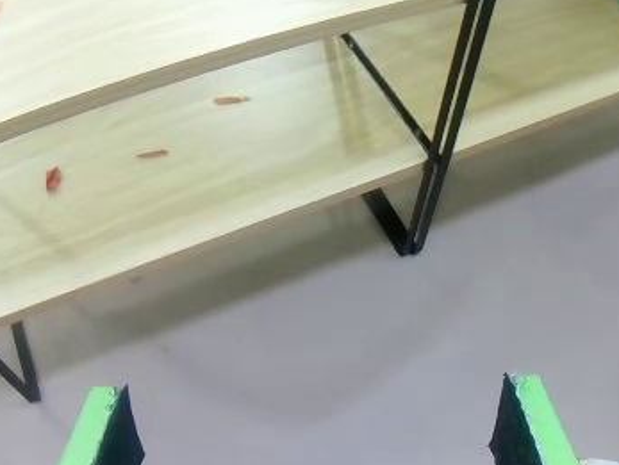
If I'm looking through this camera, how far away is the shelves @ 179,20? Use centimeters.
About 36.0 centimeters.
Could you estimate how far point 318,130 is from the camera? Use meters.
Point 318,130 sits about 0.553 meters away.
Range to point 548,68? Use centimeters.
59.9 centimeters, roughly.
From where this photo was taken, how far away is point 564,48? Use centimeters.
Depth: 61.7 centimeters.
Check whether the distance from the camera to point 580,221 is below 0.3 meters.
Nope
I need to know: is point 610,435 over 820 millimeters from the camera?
Nope
